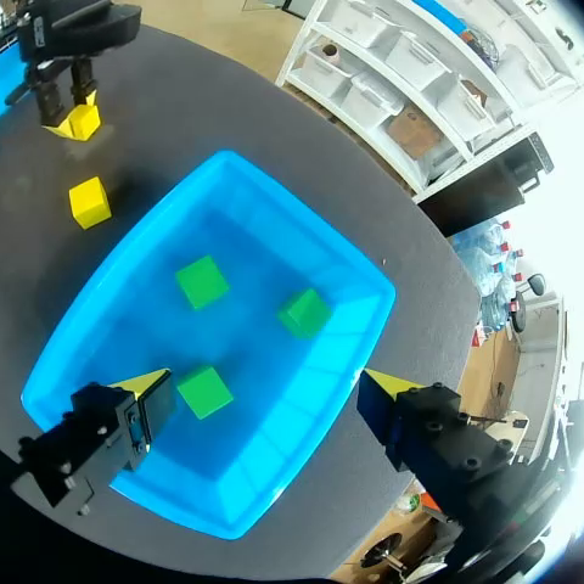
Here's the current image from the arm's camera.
Ranking the objects by how close they appear to the image's bottom edge, closest first, does the green cube at <203, 285> rank above the small yellow cube at <85, 122>? Answer: Yes.
Which side of the small yellow cube at <85, 122> is the green cube at <203, 285> on, right or left? Answer: Right.
To reach the small yellow cube at <85, 122> starting at the green cube at <203, 285>, which would be the wrong way to move in the image, left or right? Answer: Right.
